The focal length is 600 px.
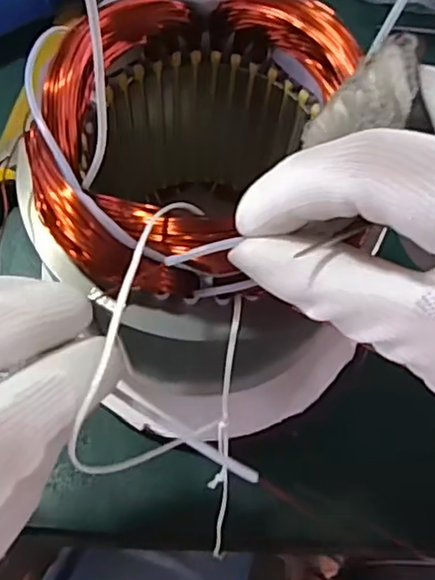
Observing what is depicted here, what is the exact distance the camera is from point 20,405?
0.15 metres

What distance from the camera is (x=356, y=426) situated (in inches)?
13.44

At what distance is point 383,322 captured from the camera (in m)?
0.17

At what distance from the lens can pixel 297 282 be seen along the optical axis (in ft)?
0.57

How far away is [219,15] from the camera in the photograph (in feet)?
0.82

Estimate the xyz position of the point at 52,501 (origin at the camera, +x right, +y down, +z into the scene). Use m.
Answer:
(-0.093, 0.115, 0.335)

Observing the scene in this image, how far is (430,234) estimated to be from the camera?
0.14m

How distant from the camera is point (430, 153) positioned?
14.0 centimetres

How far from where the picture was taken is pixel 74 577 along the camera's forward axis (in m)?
0.49

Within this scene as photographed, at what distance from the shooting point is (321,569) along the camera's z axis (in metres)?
0.95
